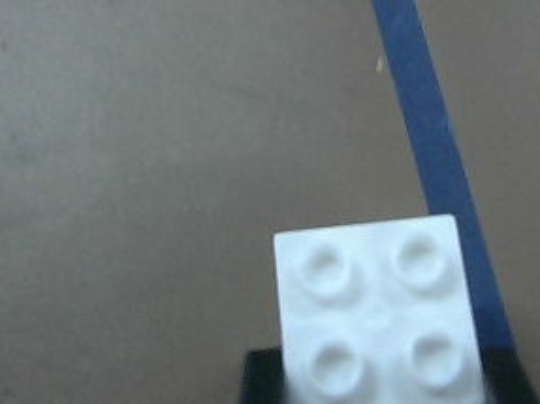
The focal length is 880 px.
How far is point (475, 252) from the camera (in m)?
0.19
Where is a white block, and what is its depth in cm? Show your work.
Pixel: (381, 352)
Edge pixels: (282, 335), (471, 313)
Size in the image = sqrt((471 - 282)^2 + (335 - 313)^2) = 190 px
Real size ≈ 3.1 cm
Depth = focal length * real size / size in the image = 880 * 3.1 / 190 = 14.4 cm
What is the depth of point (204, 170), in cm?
19.8
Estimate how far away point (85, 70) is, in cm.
21.0
